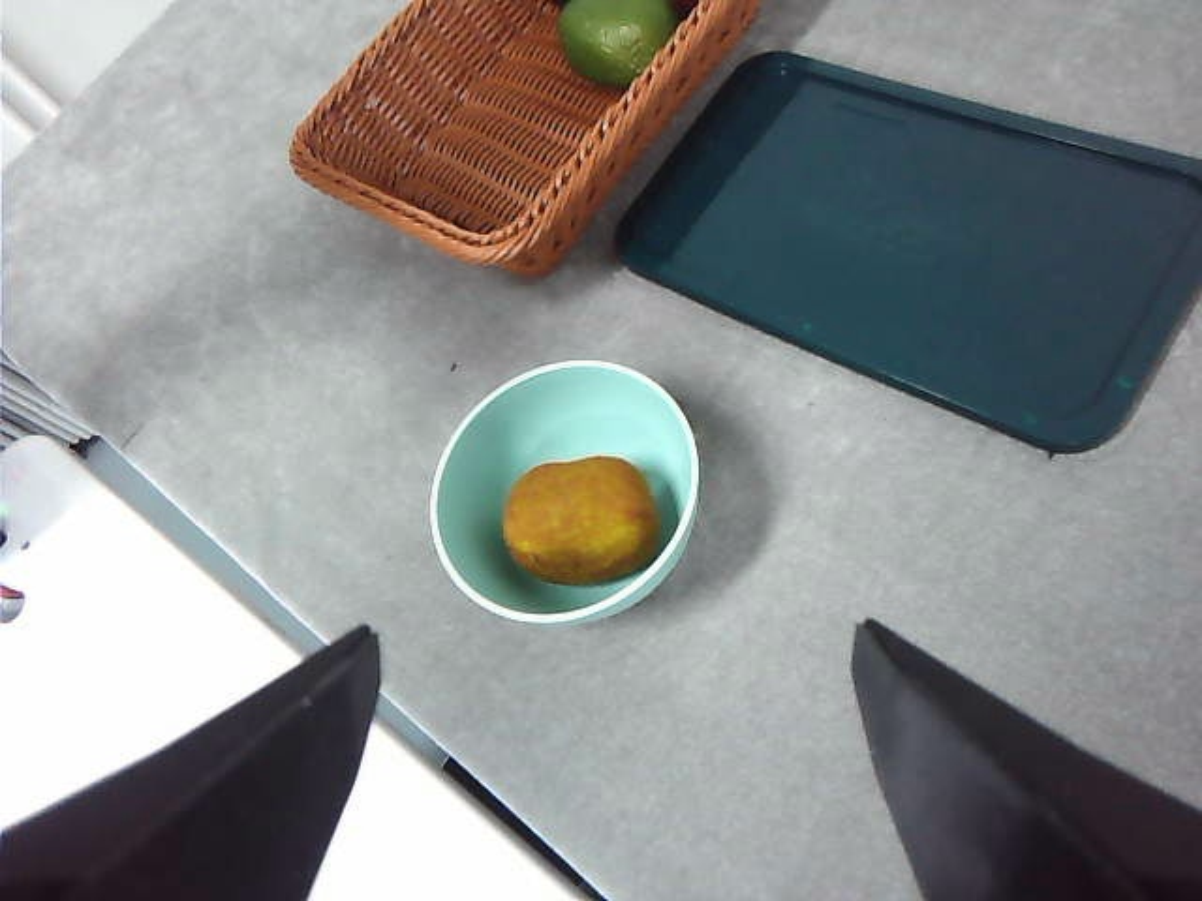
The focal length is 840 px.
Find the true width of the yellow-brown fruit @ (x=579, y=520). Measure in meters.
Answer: roughly 0.067 m
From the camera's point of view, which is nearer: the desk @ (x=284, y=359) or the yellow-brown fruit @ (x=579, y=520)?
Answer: the yellow-brown fruit
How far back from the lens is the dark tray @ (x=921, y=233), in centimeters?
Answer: The depth is 42.0 cm.
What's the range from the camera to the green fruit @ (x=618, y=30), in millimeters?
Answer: Close to 465 mm.
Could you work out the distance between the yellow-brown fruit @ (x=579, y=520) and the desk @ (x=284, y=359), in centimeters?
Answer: Close to 25.1 cm.
